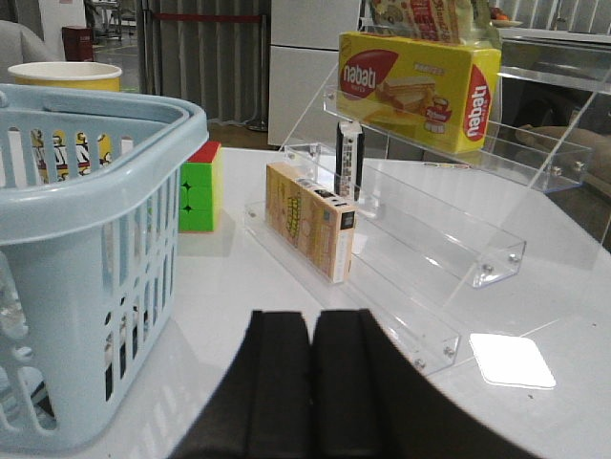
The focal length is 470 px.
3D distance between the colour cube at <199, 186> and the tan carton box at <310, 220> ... 14.7 centimeters
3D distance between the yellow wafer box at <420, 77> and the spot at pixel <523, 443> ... 31.4 centimeters
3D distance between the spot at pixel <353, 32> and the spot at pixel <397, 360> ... 49.4 centimeters
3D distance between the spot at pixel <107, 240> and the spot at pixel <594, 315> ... 45.6 centimeters
